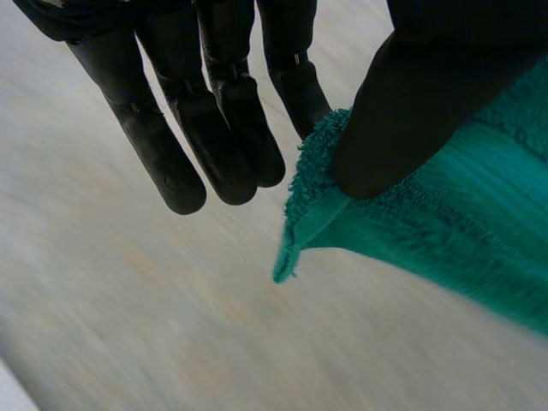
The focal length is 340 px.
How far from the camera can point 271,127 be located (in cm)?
57.5

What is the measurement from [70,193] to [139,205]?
0.12 meters

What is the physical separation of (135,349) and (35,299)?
171 millimetres

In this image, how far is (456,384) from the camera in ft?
1.50

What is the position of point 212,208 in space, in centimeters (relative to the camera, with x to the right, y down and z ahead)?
(-9.8, 0.0, 53.1)

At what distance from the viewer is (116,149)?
563 millimetres

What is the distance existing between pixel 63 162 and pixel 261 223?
34.8cm

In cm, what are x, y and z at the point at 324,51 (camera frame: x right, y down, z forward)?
(9.1, -29.0, 61.9)

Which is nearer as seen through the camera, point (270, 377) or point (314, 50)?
point (270, 377)

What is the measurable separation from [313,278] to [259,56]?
0.41 meters

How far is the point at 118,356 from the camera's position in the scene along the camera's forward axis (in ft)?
1.54

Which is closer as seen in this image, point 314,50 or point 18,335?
point 18,335

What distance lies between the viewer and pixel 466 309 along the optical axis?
485 mm

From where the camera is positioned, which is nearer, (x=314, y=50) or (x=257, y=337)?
(x=257, y=337)

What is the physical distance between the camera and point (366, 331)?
477 mm

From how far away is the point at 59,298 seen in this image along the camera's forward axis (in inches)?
19.39

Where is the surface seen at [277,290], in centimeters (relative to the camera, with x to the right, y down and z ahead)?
(0.4, 12.1, 49.4)

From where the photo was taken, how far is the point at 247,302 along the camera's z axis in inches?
19.28

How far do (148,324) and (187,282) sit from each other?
8.0 cm

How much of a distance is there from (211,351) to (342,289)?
207mm

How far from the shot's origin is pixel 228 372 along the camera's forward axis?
1.519ft
